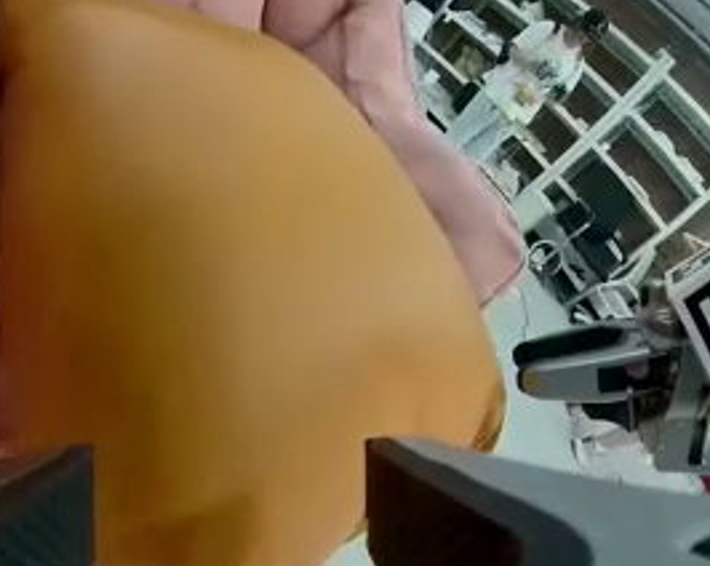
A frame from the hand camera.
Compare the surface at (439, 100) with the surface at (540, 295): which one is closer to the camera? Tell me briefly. The surface at (540, 295), I think.
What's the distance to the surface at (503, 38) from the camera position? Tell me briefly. The camera is 12.5 feet from the surface at (503, 38).
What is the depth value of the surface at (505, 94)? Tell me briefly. Depth: 7.0 feet.
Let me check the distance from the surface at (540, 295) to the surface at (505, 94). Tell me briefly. Best guess: 5.4 feet.
